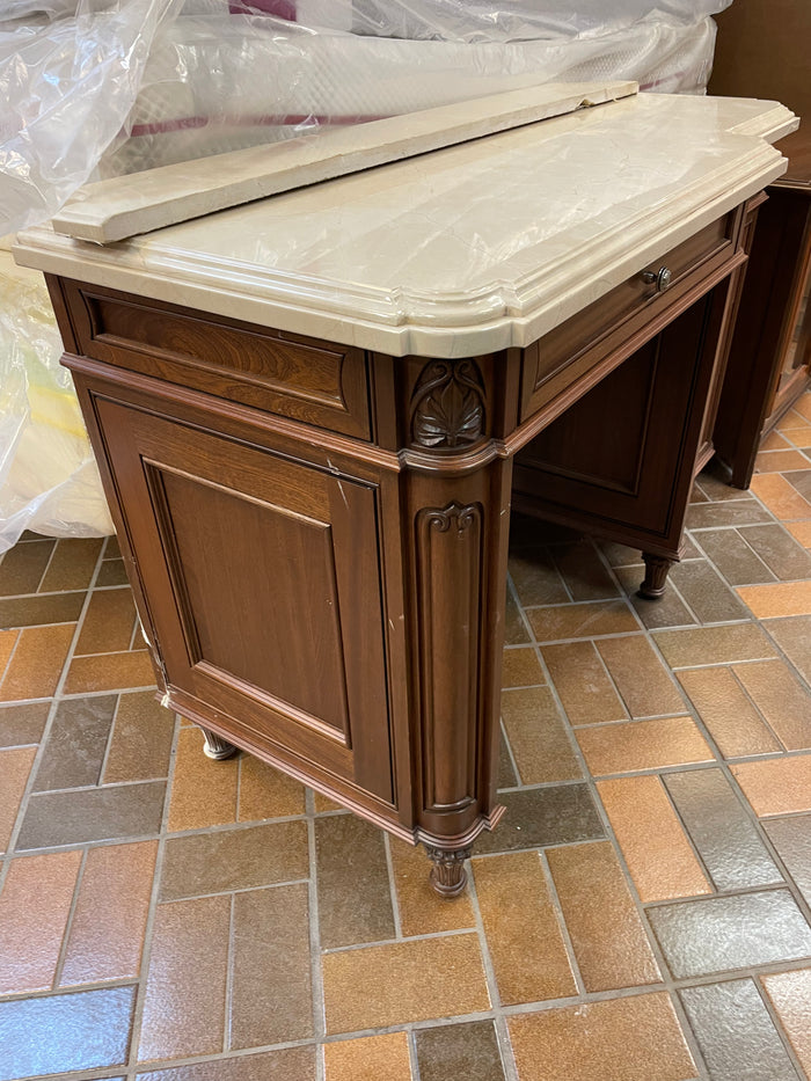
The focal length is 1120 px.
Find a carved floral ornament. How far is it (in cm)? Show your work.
Position in the image: (448, 404)
Endpoints: (437, 446), (462, 358)
Span in the image = sqrt((462 - 437)^2 + (446 - 358)^2) = 91 px
Real span ≈ 10.4 cm
Depth = focal length * real span / span in the image = 1120 * 10.4 / 91 = 128.0 cm
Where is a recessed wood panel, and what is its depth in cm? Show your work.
Position in the image: (260, 589)
Endpoints: (103, 397), (388, 801)
Span in the image = sqrt((388 - 103)^2 + (801 - 397)^2) = 494 px
Real span ≈ 71.3 cm
Depth = focal length * real span / span in the image = 1120 * 71.3 / 494 = 161.7 cm
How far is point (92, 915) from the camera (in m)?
1.817
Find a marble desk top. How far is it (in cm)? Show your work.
Position in the image: (454, 227)
Endpoints: (20, 262), (784, 163)
Span in the image = sqrt((784 - 20)^2 + (262 - 163)^2) = 770 px
Real span ≈ 96.3 cm
Depth = focal length * real span / span in the image = 1120 * 96.3 / 770 = 140.1 cm
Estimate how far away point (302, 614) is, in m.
1.599
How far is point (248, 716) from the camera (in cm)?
182.3
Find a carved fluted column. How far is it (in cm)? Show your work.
Position in the image: (453, 604)
Endpoints: (448, 896), (458, 363)
Span in the image = sqrt((458 - 448)^2 + (896 - 363)^2) = 533 px
Real span ≈ 68.1 cm
Depth = focal length * real span / span in the image = 1120 * 68.1 / 533 = 143.1 cm
